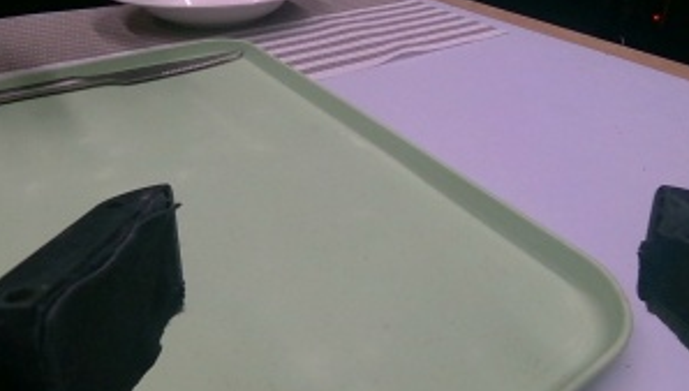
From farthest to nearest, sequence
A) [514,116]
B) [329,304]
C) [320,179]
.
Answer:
[514,116]
[320,179]
[329,304]

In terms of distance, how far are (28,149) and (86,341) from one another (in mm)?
281

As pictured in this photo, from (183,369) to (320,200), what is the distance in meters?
0.105

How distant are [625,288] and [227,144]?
0.714 feet

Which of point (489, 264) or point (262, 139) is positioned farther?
point (262, 139)

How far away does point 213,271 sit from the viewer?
0.695 ft

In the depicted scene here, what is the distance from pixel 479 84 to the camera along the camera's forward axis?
38.0 centimetres

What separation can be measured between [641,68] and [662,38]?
1209 mm

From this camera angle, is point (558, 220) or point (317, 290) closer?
point (317, 290)

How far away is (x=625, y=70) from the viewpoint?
1.348ft

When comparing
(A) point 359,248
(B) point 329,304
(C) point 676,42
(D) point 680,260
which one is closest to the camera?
(D) point 680,260

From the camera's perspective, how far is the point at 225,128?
315 mm

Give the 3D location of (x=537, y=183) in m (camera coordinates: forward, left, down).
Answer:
(0.269, -0.105, -0.006)

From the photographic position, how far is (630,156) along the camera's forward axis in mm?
295

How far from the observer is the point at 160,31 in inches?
19.39

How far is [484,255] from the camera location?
0.218 meters

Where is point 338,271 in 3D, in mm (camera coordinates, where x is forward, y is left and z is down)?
(211, 2, 31)

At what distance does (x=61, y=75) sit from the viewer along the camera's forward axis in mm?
370

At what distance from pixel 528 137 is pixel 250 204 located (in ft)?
0.585

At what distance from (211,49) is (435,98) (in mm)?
194

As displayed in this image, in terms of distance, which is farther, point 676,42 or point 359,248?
point 676,42

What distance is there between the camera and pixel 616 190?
10.40 inches

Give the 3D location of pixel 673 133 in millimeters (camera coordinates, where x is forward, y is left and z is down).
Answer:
(319, -217, -41)
